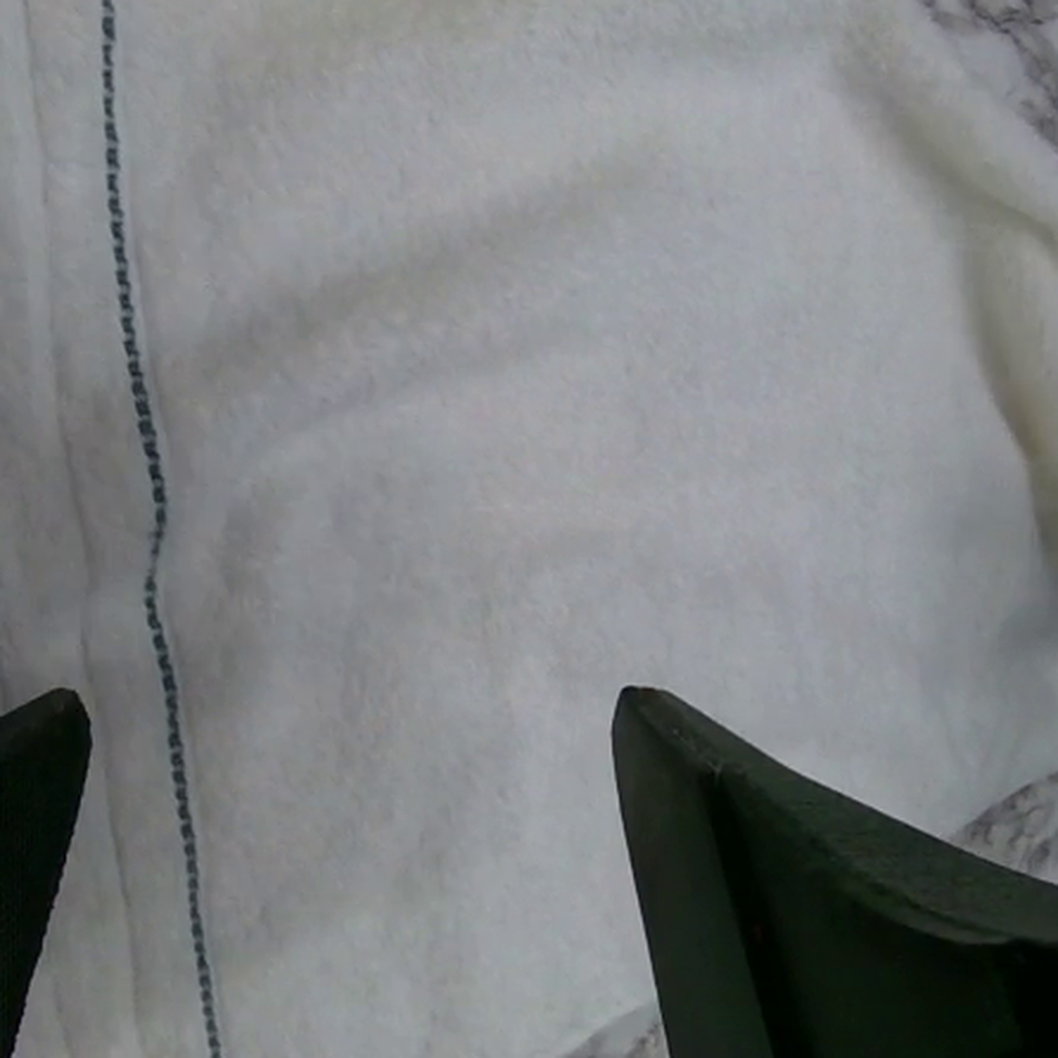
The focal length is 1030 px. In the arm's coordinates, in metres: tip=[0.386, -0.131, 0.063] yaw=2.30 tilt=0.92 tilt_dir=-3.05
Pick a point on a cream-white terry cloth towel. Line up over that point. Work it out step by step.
Cream-white terry cloth towel: pixel (342, 378)
Spot straight below the gripper: (186, 644)
Offset right in the picture ≈ 0.035 m
Offset up in the picture ≈ 0.048 m
Picture right, in the arm's axes = (cos(yaw), sin(yaw)) = (cos(2.30), sin(2.30)) = (-0.666, 0.746)
Picture up, in the arm's axes = (-sin(yaw), cos(yaw)) = (-0.746, -0.666)
Move = offset right × picture right + offset up × picture up = 0.035 × (-0.666, 0.746) + 0.048 × (-0.746, -0.666) = (-0.059, -0.006) m
New position = tip + move = (0.386, -0.131) + (-0.059, -0.006) = (0.327, -0.137) m
Length of the move = √((-0.059)² + (-0.006)²) = 0.059 m
Lined up before moving (within 0.02 m)? 0.059 ≥ 0.02, so no
